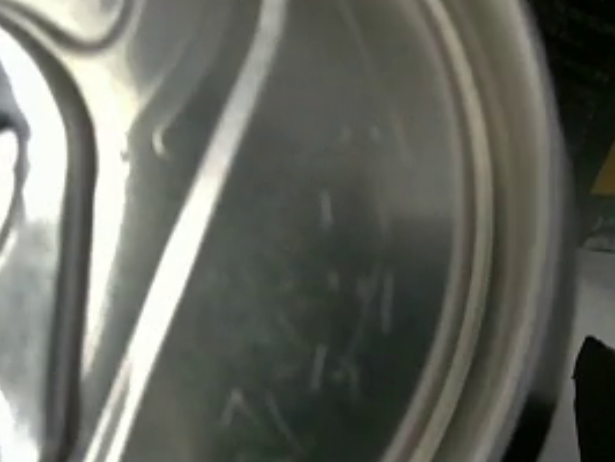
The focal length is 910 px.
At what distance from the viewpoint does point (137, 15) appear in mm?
86

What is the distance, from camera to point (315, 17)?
85 mm

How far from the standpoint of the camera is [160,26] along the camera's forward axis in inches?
3.38

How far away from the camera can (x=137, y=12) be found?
0.09m

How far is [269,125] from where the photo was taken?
8.3 centimetres

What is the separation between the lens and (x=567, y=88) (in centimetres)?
10.2

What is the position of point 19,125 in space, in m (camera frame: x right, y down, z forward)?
(-0.026, -0.010, 0.084)

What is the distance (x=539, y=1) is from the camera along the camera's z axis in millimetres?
91

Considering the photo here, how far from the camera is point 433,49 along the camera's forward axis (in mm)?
84

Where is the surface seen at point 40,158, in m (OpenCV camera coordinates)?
(-0.024, -0.007, 0.083)

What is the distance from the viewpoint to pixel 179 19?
3.38 inches
